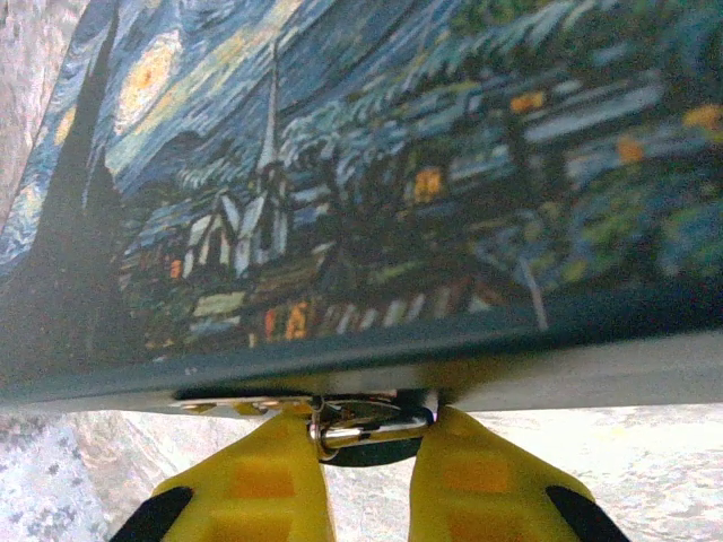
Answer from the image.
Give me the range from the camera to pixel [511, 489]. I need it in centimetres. 6.2 centimetres
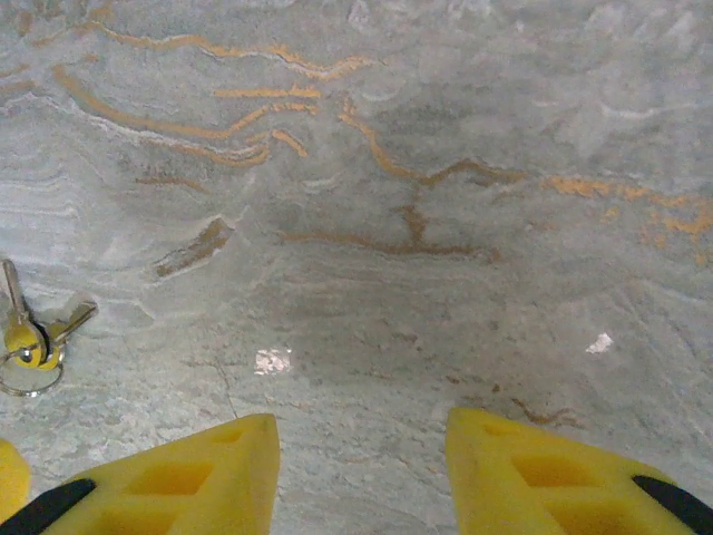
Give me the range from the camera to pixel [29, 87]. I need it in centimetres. 9.9 centimetres
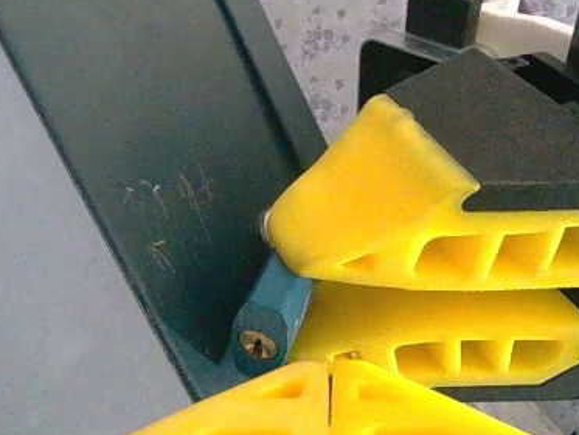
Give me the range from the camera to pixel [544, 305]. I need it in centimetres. 12.5 centimetres
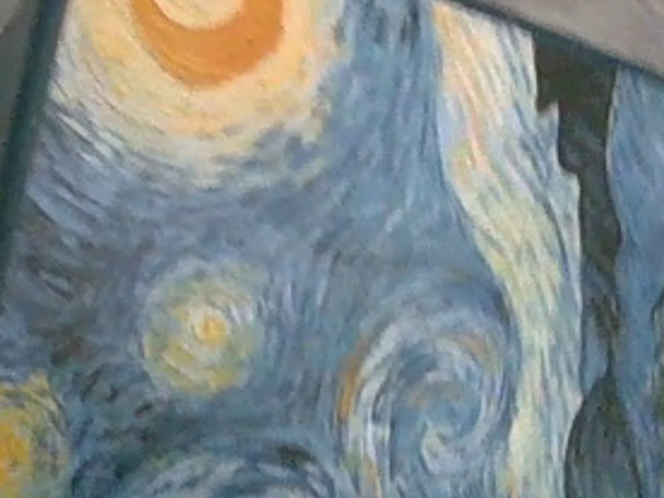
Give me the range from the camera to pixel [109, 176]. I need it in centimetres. 10.2 centimetres
